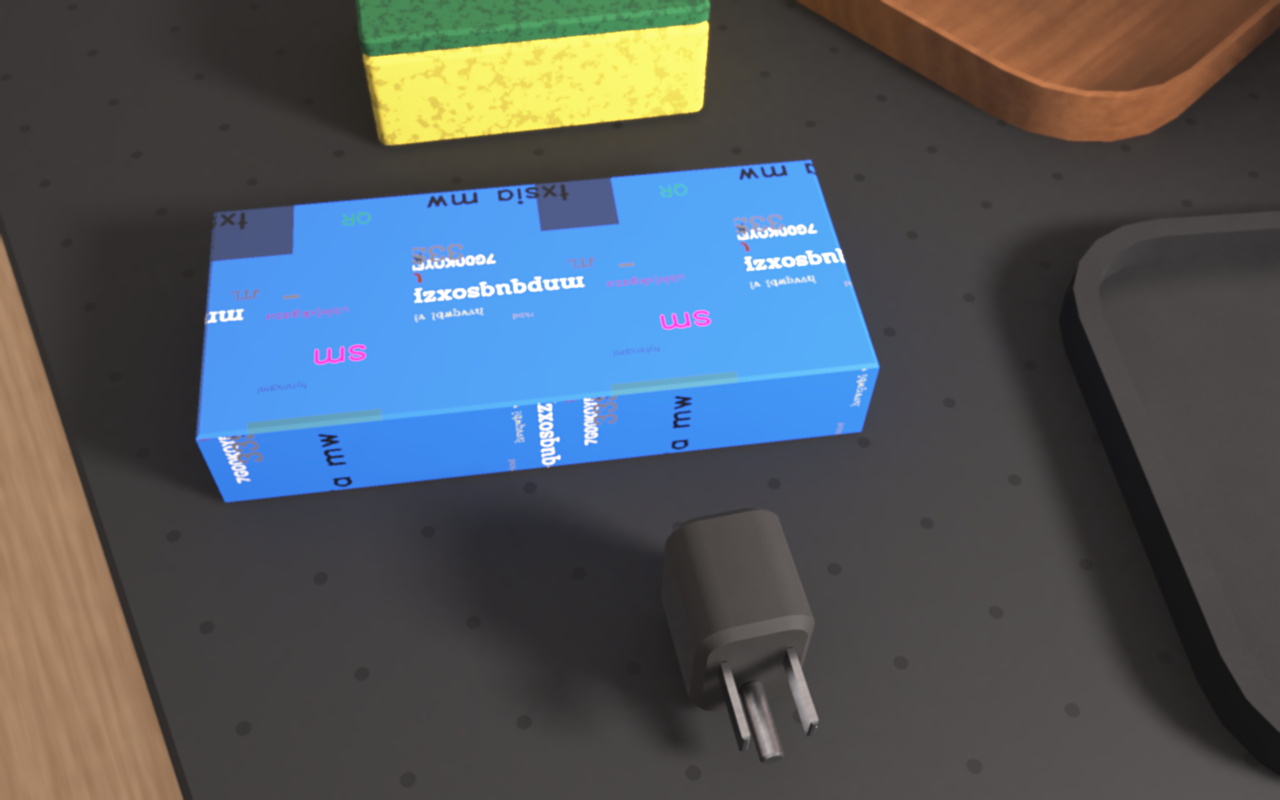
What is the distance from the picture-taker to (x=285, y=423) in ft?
0.84

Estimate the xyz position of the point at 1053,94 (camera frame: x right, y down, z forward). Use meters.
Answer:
(0.114, -0.084, 0.342)

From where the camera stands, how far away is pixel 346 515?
0.28 metres

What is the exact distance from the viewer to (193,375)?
297 millimetres

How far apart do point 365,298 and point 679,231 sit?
0.07m

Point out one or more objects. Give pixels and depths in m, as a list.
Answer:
- box (525,329): 0.274 m

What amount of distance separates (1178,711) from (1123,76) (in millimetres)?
198

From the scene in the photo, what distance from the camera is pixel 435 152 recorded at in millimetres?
345

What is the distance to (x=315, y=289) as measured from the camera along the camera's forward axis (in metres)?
0.28

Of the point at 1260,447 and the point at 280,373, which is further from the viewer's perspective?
the point at 1260,447

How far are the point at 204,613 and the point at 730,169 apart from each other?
6.26 inches

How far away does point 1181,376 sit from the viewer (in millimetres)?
299

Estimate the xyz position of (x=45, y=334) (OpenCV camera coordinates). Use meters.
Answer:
(-0.145, -0.016, 0.303)

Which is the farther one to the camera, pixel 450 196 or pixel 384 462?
pixel 450 196

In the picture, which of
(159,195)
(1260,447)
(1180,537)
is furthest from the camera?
(159,195)

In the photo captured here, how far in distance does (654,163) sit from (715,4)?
75 mm

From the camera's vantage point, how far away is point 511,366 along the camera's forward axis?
0.877ft

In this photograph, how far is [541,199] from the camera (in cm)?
29.8
